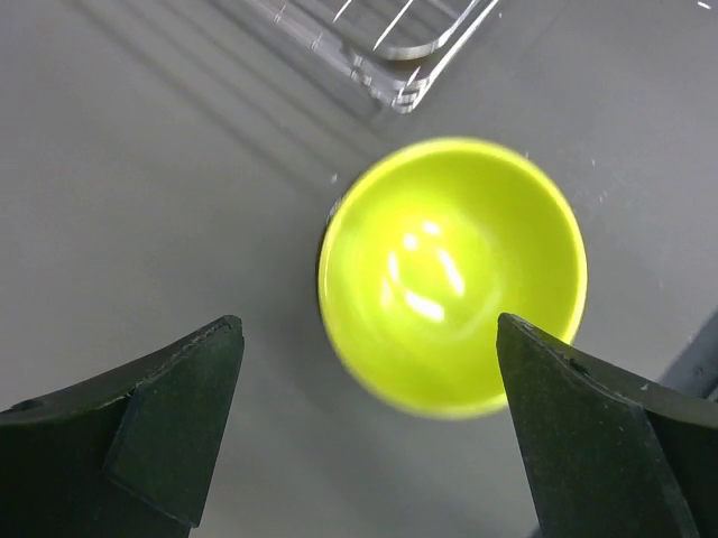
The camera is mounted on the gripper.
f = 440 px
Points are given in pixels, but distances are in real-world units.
<question>Any idea how far the spot at pixel 586,113 is from the spot at pixel 592,99?</question>
<answer>0.4 inches.</answer>
<question>Has the spot at pixel 451,458 got more than 6 inches of space between it and the camera?
1: No 2: Yes</question>
<answer>2</answer>
<question>How far apart are the spot at pixel 516,135 and the spot at pixel 288,419 in real space, point to point?
1: 15.1 inches 2: 5.1 inches 3: 8.8 inches</question>
<answer>3</answer>
<question>I'd like the distance from the camera to the spot at pixel 288,419.
1: 2.4 inches 2: 1.2 inches 3: 10.5 inches 4: 5.1 inches</question>
<answer>3</answer>
<question>What's the camera's distance to the spot at pixel 92,186?
1: 11.3 inches 2: 5.4 inches</question>
<answer>1</answer>
<question>camera to the spot at pixel 592,99 distance pls
1: 50.3 inches 2: 10.5 inches 3: 23.0 inches 4: 4.8 inches</question>
<answer>2</answer>
